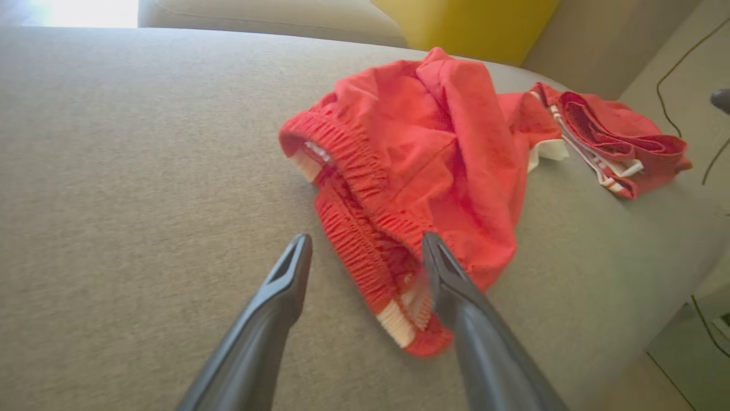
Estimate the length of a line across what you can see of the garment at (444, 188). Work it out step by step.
Physical span ≈ 14.5 cm
Endpoints: (362, 72), (502, 270)
Span in the image = sqrt((502 - 362)^2 + (270 - 72)^2) = 242 px
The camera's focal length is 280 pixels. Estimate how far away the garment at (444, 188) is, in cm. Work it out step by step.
Distance = focal length * physical span / span in the image = 280 * 14.5 / 242 = 16.8 cm
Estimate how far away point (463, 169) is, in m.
0.164
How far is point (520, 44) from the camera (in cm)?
72.2
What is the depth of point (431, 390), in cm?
13.4
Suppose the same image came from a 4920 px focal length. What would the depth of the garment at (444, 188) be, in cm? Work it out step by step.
Distance = focal length * physical span / span in the image = 4920 * 14.5 / 242 = 294.8 cm
